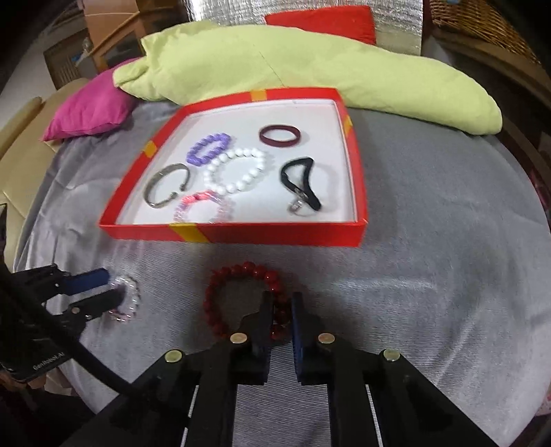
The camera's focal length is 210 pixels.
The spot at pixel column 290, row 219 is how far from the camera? 16.5 centimeters
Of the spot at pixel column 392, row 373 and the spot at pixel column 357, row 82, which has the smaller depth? The spot at pixel column 392, row 373
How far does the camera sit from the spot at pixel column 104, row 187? 26.4 centimeters
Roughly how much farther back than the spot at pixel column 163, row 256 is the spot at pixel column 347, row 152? 2.8 centimeters
